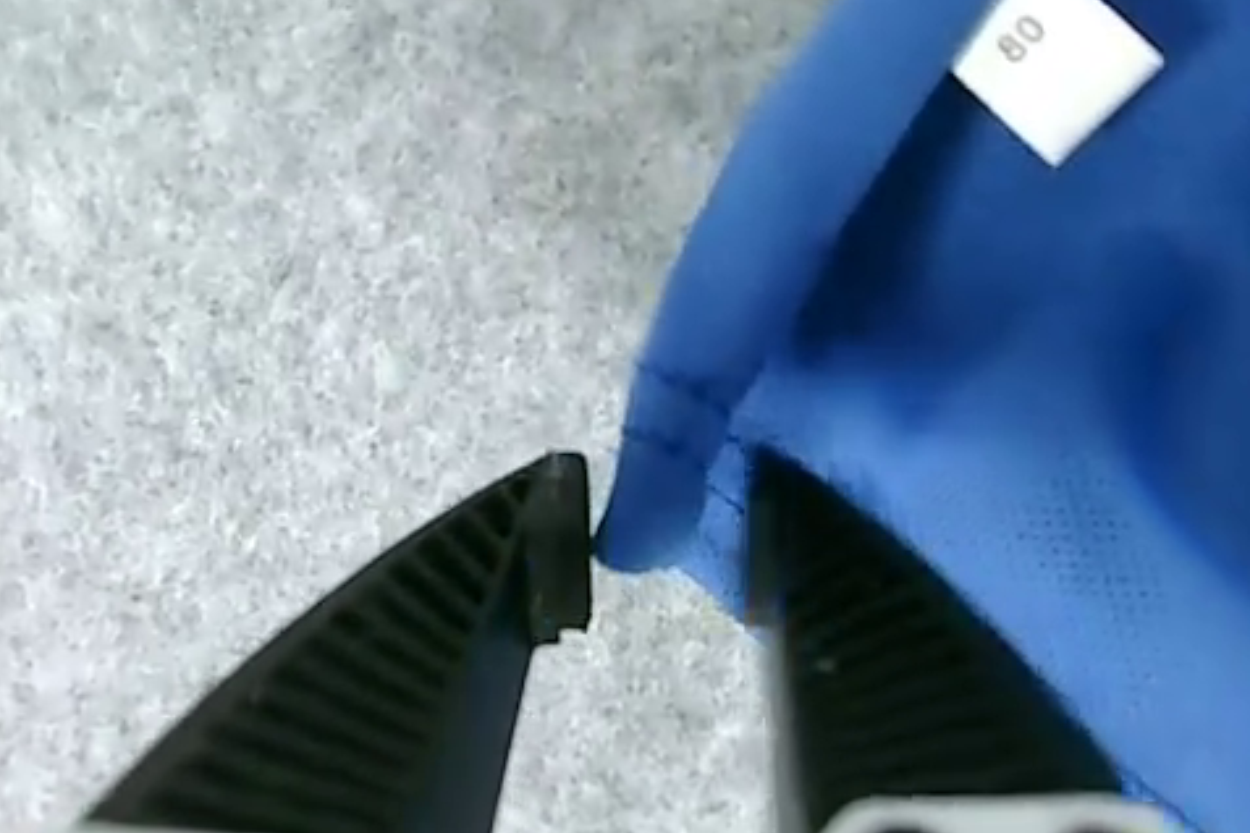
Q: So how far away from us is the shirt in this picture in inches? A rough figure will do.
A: about 5 inches
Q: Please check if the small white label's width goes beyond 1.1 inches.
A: no
